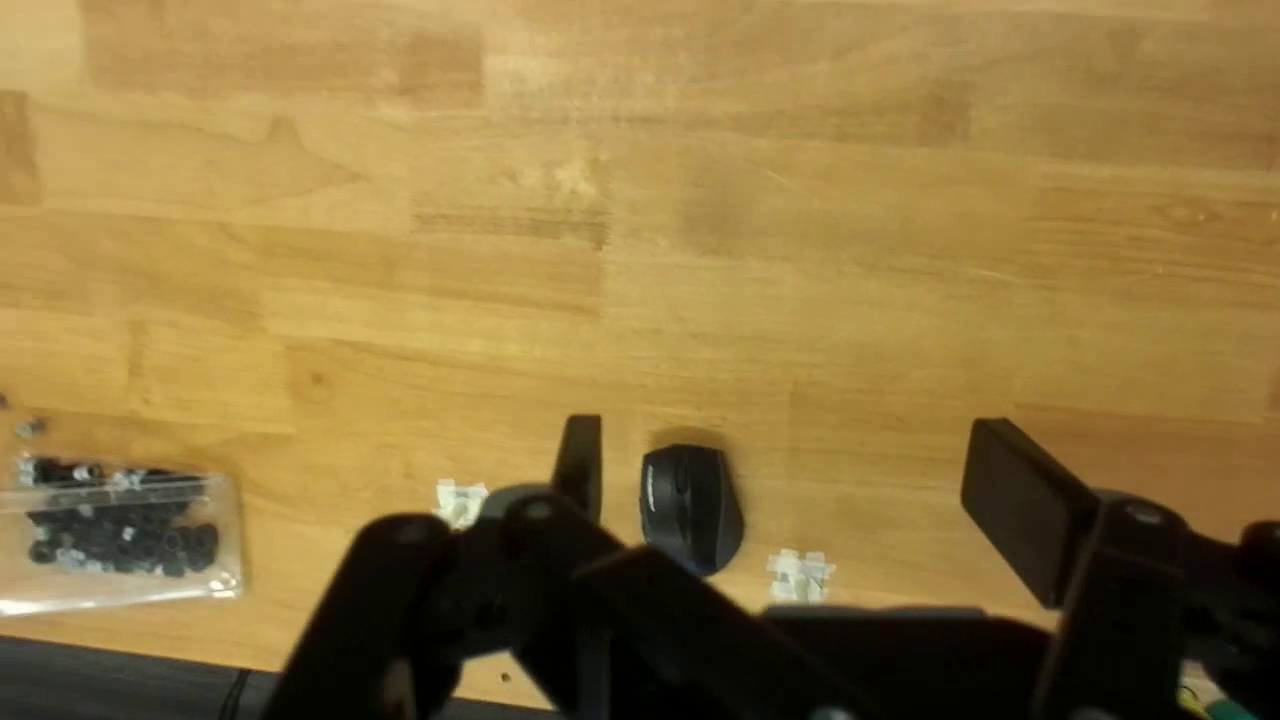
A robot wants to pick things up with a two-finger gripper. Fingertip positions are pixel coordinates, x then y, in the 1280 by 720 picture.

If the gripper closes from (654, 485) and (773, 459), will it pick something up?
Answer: No

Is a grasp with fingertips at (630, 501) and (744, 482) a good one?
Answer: Yes

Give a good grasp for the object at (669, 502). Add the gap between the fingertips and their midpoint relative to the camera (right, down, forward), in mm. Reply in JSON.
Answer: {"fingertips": [[632, 516], [749, 493]], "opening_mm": 86, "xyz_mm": [33, 100, 521]}

